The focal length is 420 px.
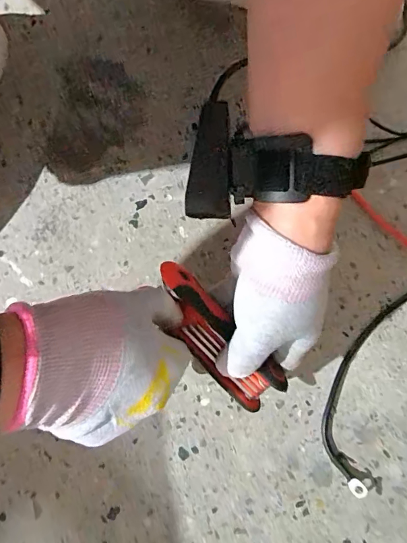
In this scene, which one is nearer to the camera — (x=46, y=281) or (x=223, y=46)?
(x=46, y=281)

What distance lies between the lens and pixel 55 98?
1.431ft

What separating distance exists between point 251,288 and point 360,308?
0.174m

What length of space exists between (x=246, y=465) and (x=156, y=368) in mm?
174

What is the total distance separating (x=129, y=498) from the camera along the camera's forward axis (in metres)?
0.348

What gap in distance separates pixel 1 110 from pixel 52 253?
165mm

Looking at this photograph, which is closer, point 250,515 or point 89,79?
point 250,515

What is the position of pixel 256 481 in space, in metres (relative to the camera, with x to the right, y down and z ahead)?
(0.044, 0.174, 0.350)

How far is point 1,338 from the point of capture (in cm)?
18.7

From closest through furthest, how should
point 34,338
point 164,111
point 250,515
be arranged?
point 34,338 < point 250,515 < point 164,111

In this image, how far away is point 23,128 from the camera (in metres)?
0.428

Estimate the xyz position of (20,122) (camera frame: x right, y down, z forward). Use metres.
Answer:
(-0.186, -0.151, 0.429)

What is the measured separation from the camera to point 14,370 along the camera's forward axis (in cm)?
18.6

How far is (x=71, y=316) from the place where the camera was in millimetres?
214

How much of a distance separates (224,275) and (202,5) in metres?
0.291

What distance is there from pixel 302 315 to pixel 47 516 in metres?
0.272

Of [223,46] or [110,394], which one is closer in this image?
[110,394]

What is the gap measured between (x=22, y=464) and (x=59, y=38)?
426 millimetres

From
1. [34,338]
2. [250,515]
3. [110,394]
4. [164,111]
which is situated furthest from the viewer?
[164,111]

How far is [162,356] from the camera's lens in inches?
9.22

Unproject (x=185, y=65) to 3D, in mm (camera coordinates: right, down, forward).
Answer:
(-19, -217, 444)

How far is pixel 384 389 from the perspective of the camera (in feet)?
1.203

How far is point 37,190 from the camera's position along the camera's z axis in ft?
1.357
